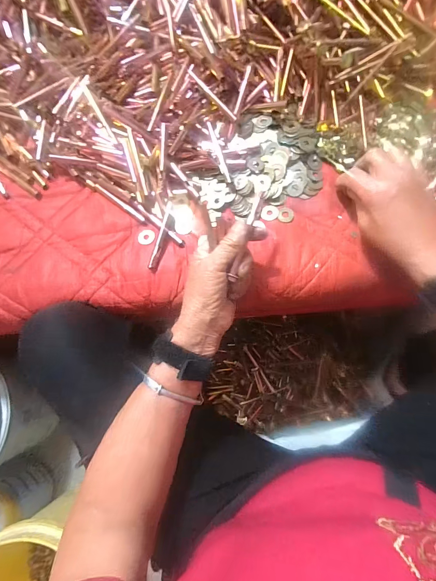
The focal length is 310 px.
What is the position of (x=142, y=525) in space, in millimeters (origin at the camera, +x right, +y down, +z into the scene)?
(-67, 208, 275)

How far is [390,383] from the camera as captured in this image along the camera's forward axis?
0.697m

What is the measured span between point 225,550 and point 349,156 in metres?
0.446

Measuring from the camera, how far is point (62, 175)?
43.0 centimetres

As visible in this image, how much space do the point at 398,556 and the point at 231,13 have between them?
1.955ft

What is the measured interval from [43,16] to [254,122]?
351 mm

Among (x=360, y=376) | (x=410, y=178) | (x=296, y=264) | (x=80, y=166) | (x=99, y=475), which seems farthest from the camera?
(x=360, y=376)

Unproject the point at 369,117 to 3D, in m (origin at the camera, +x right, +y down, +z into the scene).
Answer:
(0.201, -0.229, 0.409)

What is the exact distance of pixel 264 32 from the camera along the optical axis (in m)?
0.418

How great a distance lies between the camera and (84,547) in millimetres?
262

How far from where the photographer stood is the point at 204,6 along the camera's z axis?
0.419 m

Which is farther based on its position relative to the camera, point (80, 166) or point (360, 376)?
point (360, 376)

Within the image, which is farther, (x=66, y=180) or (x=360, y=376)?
(x=360, y=376)

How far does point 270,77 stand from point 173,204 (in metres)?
0.234

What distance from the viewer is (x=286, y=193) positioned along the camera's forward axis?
405mm

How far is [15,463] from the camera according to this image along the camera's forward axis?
0.668 m

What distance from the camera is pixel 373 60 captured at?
38.9 cm

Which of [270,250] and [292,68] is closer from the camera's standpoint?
[270,250]

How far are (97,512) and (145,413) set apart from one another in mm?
89

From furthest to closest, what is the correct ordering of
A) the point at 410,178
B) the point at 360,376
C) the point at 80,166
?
1. the point at 360,376
2. the point at 80,166
3. the point at 410,178

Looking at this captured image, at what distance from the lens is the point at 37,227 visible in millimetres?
420

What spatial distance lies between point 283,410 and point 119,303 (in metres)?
0.434

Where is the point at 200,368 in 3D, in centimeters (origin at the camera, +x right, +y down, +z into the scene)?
(-1.8, 8.0, 31.7)
